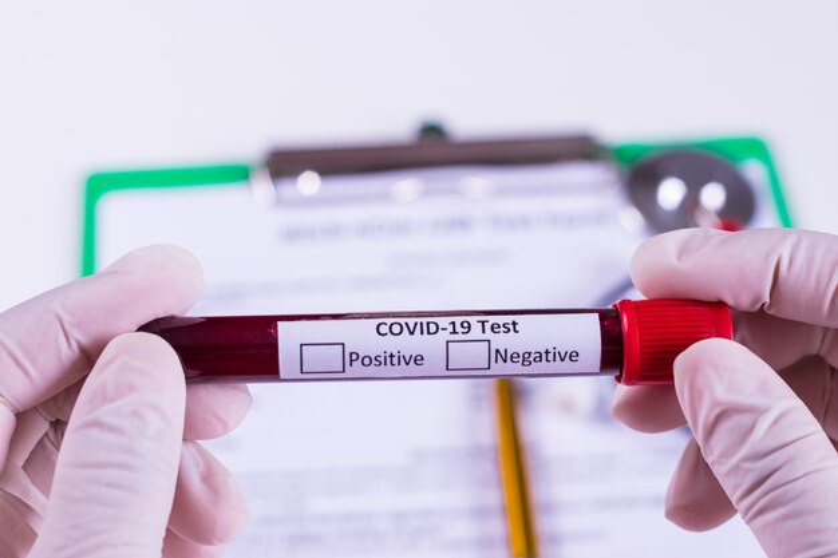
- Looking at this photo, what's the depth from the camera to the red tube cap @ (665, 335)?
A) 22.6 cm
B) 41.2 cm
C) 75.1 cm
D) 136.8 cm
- A
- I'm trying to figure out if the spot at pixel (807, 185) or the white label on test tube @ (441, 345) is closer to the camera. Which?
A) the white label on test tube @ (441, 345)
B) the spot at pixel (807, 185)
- A
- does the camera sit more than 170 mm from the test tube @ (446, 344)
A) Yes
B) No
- A
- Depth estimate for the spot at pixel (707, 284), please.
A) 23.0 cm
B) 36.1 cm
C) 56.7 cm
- A
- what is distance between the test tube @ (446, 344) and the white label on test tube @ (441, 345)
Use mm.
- 1 mm
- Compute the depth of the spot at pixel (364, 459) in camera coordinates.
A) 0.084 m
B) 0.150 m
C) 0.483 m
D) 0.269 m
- D
